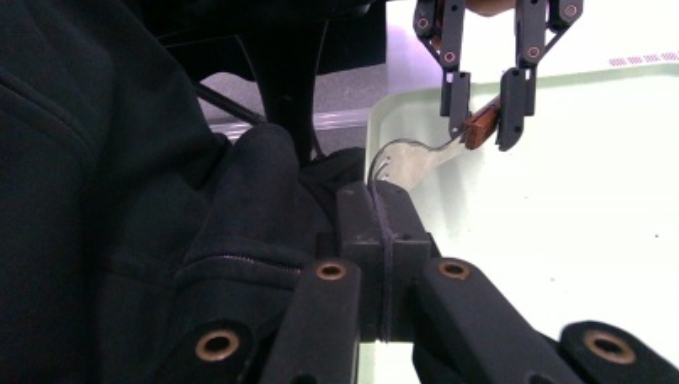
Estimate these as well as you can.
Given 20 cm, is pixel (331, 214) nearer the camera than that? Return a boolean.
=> false
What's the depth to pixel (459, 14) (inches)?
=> about 7.4 in
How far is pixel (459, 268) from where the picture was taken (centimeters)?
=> about 7.6 cm
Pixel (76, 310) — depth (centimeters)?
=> about 20.8 cm
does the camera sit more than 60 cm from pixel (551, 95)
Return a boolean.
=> false
